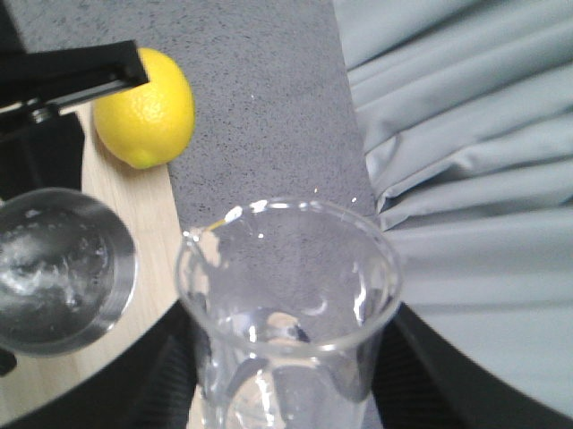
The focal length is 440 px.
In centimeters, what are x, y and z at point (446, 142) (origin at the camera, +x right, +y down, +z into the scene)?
(18.4, -7.4, 51.8)

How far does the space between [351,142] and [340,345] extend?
516mm

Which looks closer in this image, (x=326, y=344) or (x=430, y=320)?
(x=326, y=344)

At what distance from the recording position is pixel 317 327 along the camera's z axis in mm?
145

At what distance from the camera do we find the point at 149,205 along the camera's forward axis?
332mm

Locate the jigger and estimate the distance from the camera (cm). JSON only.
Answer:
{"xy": [58, 273], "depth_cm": 12.5}

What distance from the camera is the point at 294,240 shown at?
13.8cm

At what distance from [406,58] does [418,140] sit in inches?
4.26

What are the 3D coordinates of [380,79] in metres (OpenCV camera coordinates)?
(0.120, -0.166, 0.578)

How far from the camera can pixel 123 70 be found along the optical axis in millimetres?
178

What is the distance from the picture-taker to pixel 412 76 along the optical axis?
547mm

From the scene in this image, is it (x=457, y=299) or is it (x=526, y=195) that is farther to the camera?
(x=457, y=299)

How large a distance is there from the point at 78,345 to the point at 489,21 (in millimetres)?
526

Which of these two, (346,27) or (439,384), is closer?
(439,384)

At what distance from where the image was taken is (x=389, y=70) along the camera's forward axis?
569 mm

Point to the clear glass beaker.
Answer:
[289,296]

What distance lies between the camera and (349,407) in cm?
12.3

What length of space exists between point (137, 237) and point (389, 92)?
1.268 feet

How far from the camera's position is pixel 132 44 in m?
0.181
